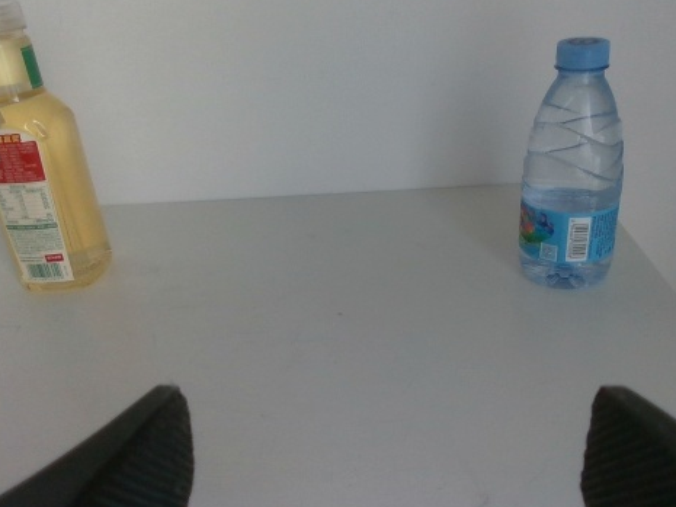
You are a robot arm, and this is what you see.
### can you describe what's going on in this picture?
two bottles stand on a plain pale surface in front of a white wall, one with yellowish liquid on the left and one with a blue cap on the right. the dark ribbed tips of a gripper poke in at the bottom corners, and nothing is being held.

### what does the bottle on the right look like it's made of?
it looks like clear, thin plastic.

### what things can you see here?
two bottles, a pale surface, a wall, gripper fingers

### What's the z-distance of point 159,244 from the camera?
574 millimeters

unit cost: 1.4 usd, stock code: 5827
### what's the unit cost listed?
1.4 usd

